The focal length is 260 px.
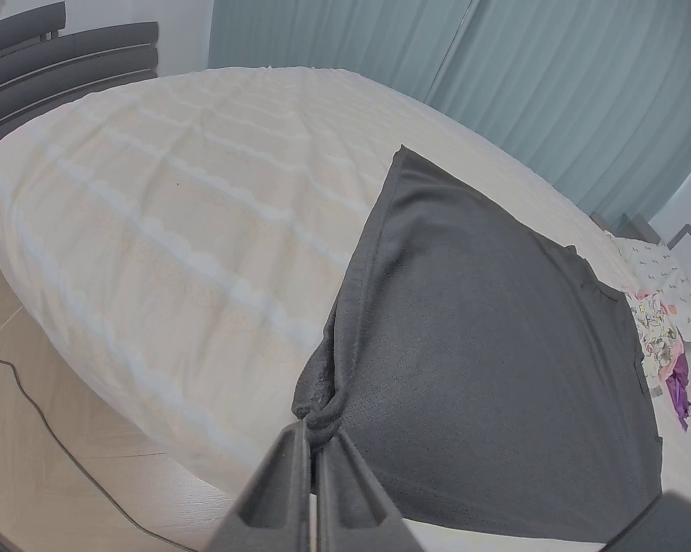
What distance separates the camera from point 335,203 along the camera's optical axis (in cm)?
25.1

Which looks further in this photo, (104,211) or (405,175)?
(405,175)

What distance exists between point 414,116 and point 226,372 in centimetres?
88.5

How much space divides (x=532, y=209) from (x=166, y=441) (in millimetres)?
755

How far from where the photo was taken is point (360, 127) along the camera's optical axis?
17.83 inches

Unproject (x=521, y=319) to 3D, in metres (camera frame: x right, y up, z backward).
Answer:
(0.168, -0.038, -0.222)

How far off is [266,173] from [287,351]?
0.614 ft

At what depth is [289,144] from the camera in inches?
11.83

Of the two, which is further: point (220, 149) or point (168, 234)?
point (220, 149)

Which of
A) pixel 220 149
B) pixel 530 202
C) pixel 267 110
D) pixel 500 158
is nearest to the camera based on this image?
pixel 220 149

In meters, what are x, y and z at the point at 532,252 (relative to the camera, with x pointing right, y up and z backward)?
(0.255, 0.035, -0.316)

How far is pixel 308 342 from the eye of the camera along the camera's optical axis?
5.86 inches

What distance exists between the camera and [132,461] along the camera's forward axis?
0.311 m

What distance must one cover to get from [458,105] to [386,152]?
1355 mm

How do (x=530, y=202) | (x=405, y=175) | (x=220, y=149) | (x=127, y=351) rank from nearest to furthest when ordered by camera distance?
(x=127, y=351) → (x=220, y=149) → (x=405, y=175) → (x=530, y=202)

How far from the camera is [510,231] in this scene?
0.323m

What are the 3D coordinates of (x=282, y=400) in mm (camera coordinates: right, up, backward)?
(-32, -65, -123)

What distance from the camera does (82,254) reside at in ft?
0.414

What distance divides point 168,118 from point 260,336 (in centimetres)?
33.9

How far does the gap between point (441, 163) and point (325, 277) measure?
16.27 inches

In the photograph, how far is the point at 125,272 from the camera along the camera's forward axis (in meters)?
0.131

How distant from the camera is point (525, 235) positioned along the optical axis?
1.109 feet

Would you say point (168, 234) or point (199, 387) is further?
point (168, 234)
